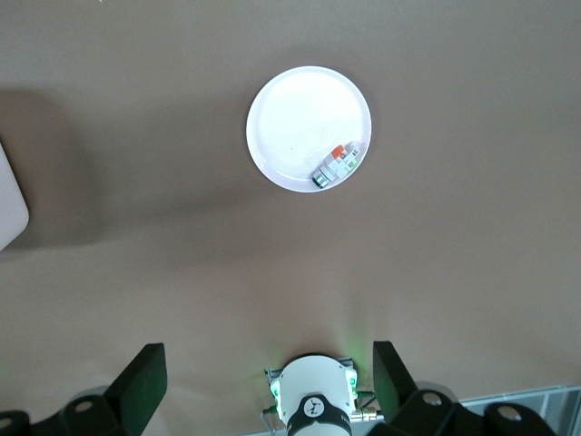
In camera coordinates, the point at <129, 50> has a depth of 0.475 metres.
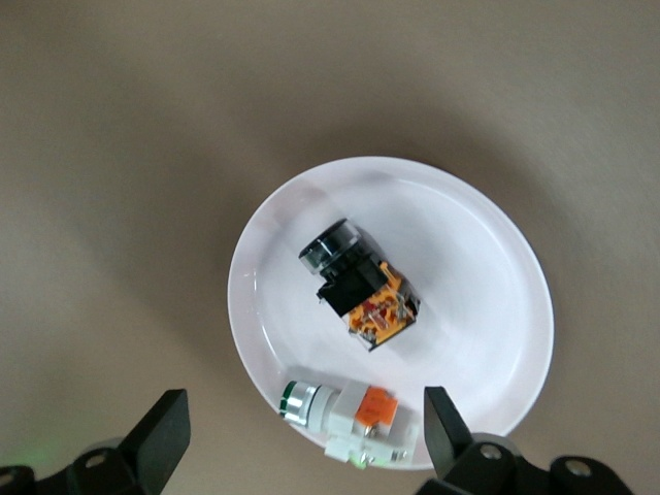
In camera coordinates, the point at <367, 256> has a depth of 0.219 metres.
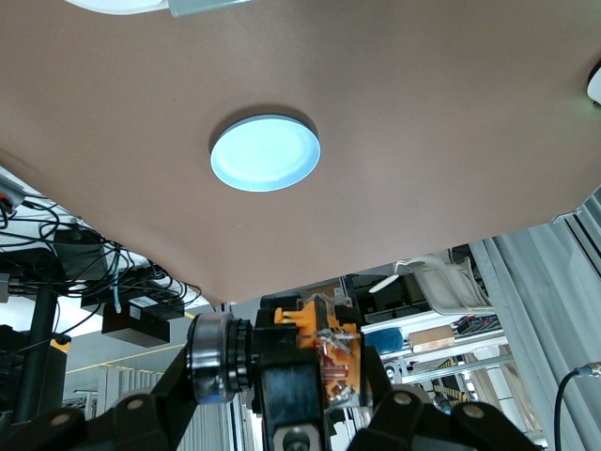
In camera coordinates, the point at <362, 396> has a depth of 0.135 metres.
